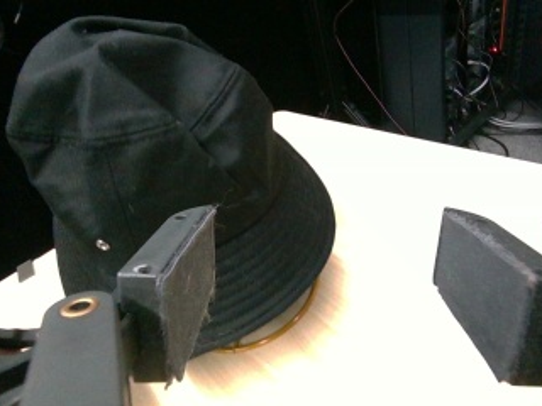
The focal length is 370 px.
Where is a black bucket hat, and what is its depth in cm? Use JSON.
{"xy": [143, 139], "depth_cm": 20.6}
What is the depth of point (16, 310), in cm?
46.4
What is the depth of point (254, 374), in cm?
30.9
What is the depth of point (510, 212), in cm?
36.5
